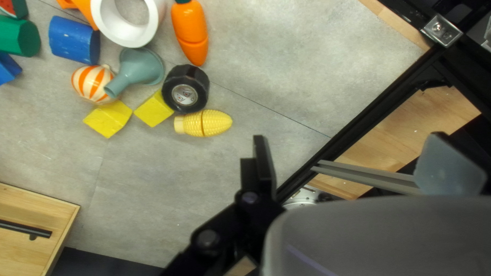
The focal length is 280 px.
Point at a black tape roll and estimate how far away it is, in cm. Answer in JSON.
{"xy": [174, 80], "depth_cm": 32.2}
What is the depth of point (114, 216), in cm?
60.9
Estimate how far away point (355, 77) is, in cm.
34.8
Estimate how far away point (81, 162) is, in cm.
48.3
